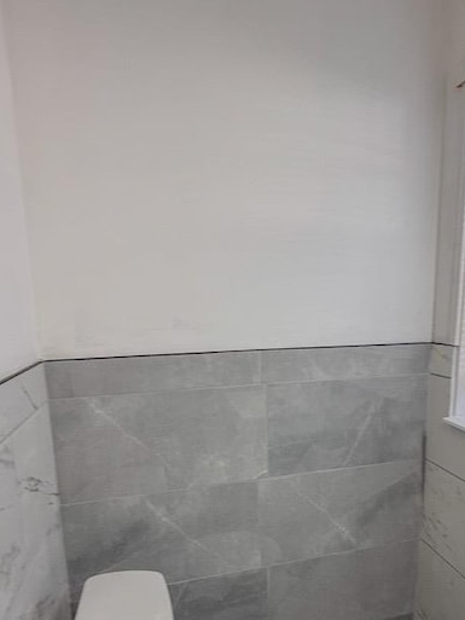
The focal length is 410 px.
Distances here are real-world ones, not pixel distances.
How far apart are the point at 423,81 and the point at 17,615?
174cm

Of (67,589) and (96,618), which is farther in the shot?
(67,589)

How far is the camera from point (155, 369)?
3.81 ft

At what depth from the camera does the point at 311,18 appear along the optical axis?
50.3 inches

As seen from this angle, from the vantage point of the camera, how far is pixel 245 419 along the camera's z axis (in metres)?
1.20

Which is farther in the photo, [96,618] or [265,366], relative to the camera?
[265,366]

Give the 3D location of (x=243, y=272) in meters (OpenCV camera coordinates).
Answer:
(0.04, -0.09, 1.22)

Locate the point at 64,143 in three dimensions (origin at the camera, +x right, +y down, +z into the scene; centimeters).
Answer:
(-41, -39, 115)

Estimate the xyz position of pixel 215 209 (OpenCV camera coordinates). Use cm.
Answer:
(-4, -26, 121)

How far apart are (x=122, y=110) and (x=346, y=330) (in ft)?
2.81

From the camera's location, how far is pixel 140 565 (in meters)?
1.14

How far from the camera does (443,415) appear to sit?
1251mm

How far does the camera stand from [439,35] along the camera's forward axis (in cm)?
135

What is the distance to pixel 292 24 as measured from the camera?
4.15 feet

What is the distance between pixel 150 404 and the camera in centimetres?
116

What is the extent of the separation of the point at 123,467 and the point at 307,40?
1308mm

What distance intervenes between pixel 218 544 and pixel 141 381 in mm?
572

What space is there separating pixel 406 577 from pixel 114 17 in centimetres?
193

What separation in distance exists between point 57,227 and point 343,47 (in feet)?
3.12

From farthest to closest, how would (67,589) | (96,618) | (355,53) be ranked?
1. (355,53)
2. (67,589)
3. (96,618)

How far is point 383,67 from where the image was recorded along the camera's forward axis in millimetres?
1316

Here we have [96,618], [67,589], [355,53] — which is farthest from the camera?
[355,53]

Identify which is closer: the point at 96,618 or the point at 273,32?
the point at 96,618
